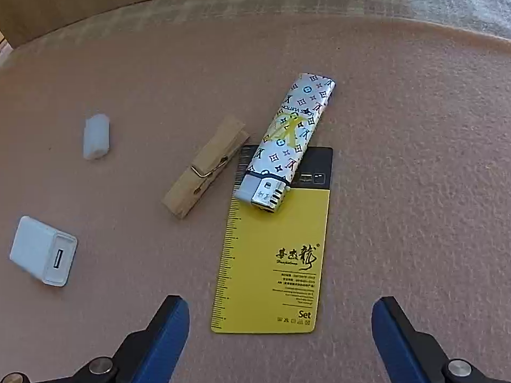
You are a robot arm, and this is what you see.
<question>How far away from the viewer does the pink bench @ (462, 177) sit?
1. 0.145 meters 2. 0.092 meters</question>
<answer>1</answer>
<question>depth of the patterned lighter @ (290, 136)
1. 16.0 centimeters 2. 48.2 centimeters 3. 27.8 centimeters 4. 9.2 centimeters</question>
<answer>1</answer>
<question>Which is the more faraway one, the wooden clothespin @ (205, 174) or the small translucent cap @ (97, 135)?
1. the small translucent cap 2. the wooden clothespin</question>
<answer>1</answer>
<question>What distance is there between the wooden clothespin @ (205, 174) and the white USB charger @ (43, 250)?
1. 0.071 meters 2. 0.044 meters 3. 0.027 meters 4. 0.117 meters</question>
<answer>4</answer>
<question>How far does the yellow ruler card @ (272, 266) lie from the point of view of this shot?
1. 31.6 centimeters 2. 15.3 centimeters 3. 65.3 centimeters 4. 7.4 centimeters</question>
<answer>2</answer>
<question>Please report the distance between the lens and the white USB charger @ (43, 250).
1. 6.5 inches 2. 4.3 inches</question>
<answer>1</answer>
